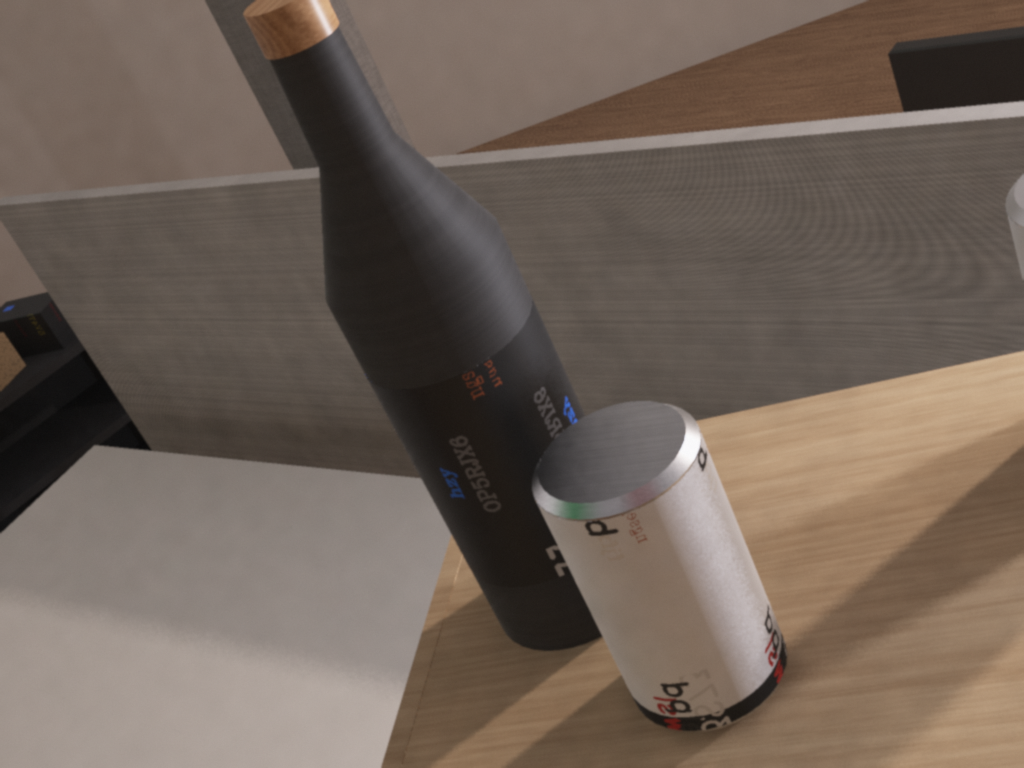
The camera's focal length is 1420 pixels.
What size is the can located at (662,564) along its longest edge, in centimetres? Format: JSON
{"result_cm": 13}
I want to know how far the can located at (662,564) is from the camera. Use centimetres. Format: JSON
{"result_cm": 51}
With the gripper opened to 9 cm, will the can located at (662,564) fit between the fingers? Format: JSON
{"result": true}
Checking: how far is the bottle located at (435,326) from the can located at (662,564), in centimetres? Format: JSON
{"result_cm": 12}
